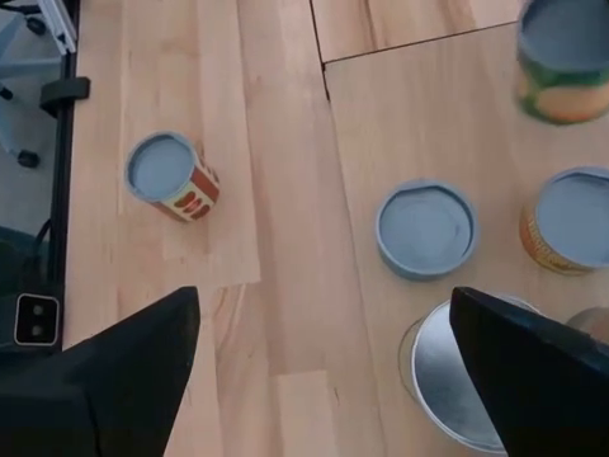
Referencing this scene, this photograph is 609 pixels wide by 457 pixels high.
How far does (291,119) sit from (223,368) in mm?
235

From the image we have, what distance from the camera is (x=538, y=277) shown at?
0.285m

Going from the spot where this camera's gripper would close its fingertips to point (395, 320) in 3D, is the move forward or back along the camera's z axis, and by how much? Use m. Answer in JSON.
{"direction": "forward", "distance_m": 0.182}

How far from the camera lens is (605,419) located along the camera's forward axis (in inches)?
2.48

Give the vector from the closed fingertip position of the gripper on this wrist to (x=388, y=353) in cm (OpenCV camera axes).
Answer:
(5.1, 6.8, 17.8)

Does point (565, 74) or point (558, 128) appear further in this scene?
point (558, 128)

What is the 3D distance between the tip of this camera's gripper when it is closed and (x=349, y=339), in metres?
0.234

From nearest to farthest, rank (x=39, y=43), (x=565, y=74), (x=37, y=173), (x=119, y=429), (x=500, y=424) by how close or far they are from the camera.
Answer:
(x=119, y=429)
(x=500, y=424)
(x=565, y=74)
(x=37, y=173)
(x=39, y=43)

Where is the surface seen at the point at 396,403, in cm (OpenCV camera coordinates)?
(6.6, 12.7, 29.9)

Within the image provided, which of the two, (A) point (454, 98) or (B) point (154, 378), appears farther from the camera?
(A) point (454, 98)

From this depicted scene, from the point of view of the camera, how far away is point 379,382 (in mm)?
314

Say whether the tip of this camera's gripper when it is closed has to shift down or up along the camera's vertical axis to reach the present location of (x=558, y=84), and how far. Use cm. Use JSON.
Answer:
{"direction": "up", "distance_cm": 11.0}

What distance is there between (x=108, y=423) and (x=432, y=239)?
243 millimetres

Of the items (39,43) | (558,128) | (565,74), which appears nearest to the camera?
(565,74)

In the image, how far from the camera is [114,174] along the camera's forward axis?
414 millimetres

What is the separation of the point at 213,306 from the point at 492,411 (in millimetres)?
293

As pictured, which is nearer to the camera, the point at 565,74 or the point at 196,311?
the point at 196,311

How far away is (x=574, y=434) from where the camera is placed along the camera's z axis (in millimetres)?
69

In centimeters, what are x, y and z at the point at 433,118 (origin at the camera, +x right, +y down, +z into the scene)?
(10.1, -8.6, 32.7)

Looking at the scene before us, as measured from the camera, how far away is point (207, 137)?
0.409 m

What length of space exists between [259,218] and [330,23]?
219 mm

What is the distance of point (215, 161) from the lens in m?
0.399

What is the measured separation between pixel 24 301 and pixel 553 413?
0.386 meters

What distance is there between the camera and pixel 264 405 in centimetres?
32.6

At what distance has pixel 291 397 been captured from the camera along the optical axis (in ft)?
1.066

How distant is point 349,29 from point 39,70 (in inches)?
60.18

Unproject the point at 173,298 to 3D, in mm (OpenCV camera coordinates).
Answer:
(-31, 16, 95)
